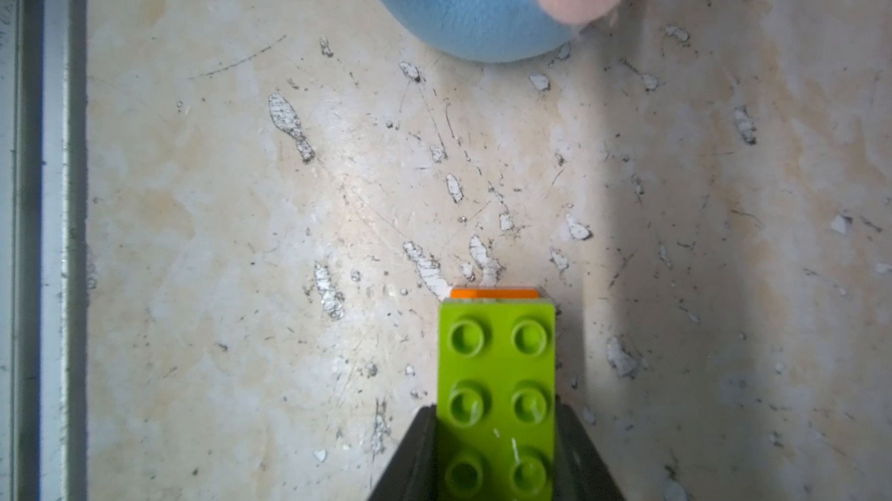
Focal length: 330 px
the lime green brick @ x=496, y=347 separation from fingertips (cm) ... 3.2
